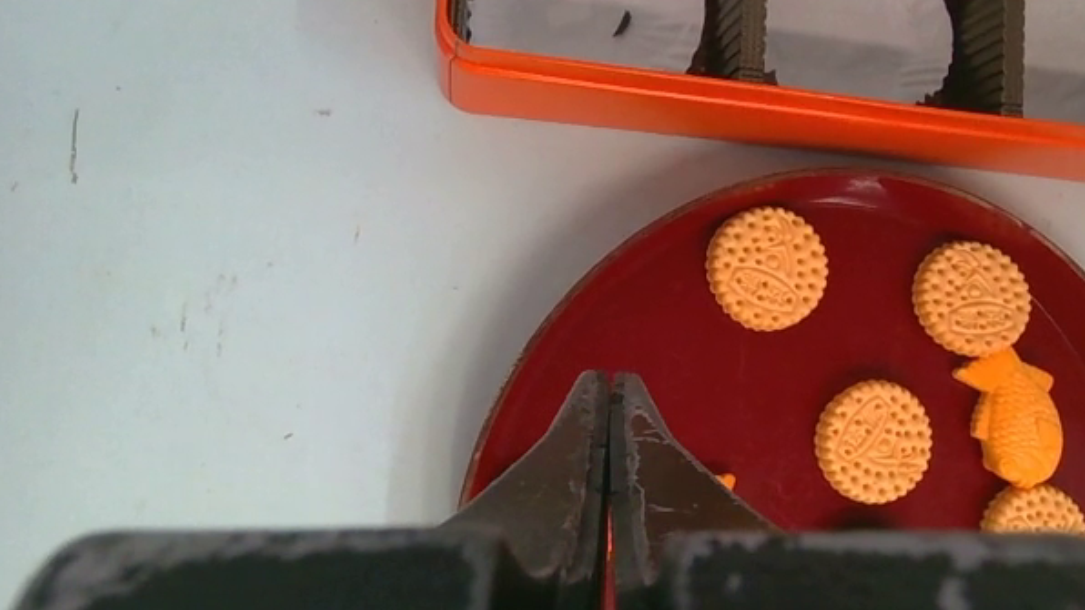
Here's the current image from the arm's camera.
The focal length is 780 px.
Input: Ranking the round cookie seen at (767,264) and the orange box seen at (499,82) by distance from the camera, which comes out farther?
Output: The round cookie.
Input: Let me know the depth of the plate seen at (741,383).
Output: Around 30.6 cm.
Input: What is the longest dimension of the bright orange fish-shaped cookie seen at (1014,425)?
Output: Around 5.5 cm.
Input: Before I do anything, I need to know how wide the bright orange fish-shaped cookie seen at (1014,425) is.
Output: Around 3.4 cm.
